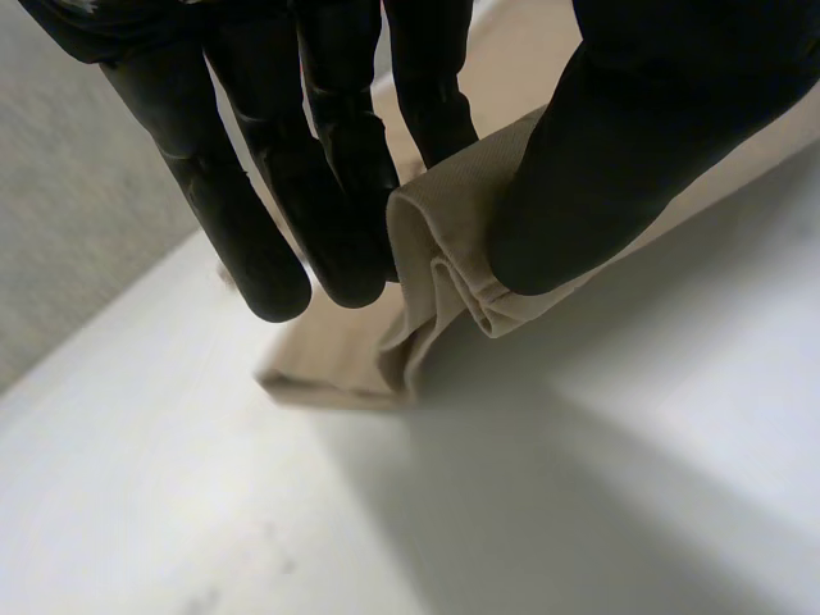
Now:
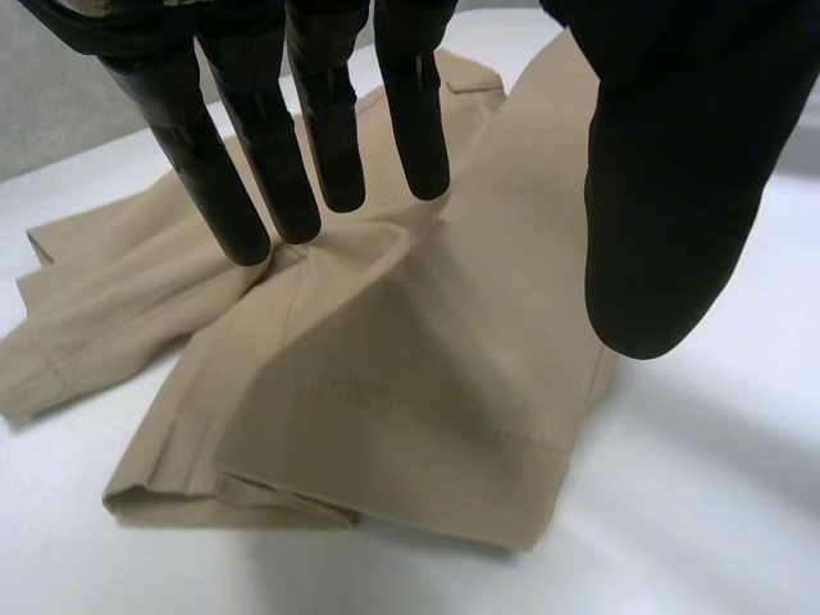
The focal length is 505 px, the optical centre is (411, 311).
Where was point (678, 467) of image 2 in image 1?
out of view
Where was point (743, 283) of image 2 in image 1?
out of view
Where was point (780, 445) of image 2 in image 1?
out of view
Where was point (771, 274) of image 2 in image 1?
out of view
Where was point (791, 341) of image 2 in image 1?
out of view
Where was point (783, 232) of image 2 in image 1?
out of view
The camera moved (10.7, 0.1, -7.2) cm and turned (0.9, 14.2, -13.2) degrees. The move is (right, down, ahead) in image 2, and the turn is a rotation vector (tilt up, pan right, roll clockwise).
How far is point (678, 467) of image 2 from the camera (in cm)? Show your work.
Same point in image 1: out of view, so can't triangulate
Depth: about 18.7 cm
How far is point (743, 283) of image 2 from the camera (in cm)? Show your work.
Same point in image 1: out of view, so can't triangulate
Depth: about 25.2 cm
